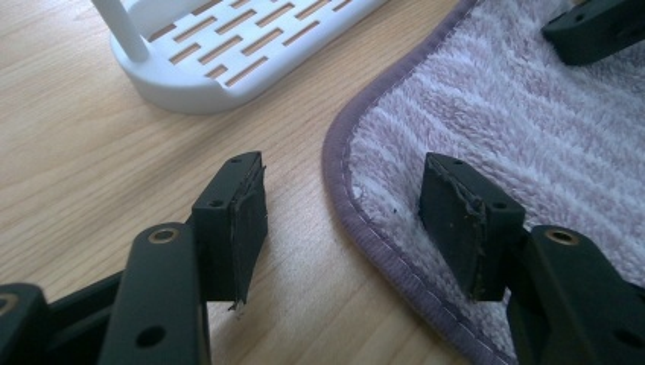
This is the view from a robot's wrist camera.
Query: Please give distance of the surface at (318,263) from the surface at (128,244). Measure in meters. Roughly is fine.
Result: About 0.06 m, straight-line.
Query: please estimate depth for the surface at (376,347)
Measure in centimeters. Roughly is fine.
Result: It's 10 cm away.
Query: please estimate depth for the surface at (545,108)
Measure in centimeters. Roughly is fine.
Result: Approximately 13 cm.
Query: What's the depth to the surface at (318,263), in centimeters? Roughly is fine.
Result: Depth: 11 cm.
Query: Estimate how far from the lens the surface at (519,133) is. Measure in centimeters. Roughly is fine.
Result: I'd say 13 cm.
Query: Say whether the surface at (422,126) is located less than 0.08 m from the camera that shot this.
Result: nope
